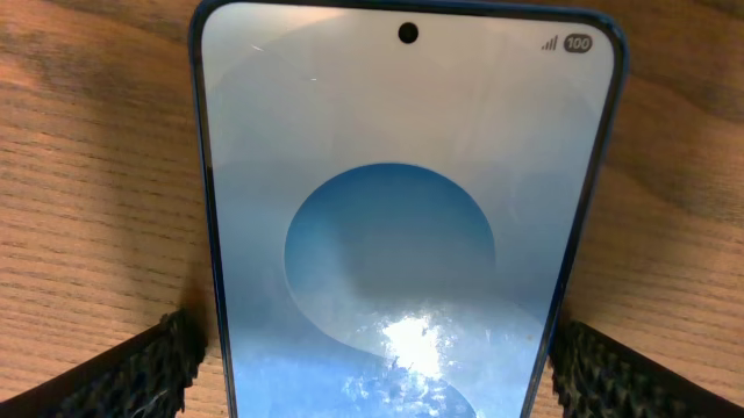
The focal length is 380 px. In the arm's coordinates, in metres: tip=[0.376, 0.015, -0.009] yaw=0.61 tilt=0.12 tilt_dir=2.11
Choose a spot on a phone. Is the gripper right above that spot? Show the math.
Phone: pixel (407, 116)
Where the gripper would land: (371, 342)
Offset right in the picture ≈ 0.006 m
Offset up in the picture ≈ 0.057 m
Picture right, in the arm's axes = (cos(yaw), sin(yaw)) = (cos(0.61), sin(0.61)) = (0.820, 0.573)
Picture up, in the arm's axes = (-sin(yaw), cos(yaw)) = (-0.573, 0.820)
Move = offset right × picture right + offset up × picture up = 0.006 × (0.820, 0.573) + 0.057 × (-0.573, 0.820) = (-0.028, 0.050) m
New position = tip + move = (0.376, 0.015) + (-0.028, 0.050) = (0.348, 0.065) m
Distance to move = √((-0.028)² + 0.050²) = 0.057 m
Lined up (within 0.02 m)? 0.057 ≥ 0.02, so no
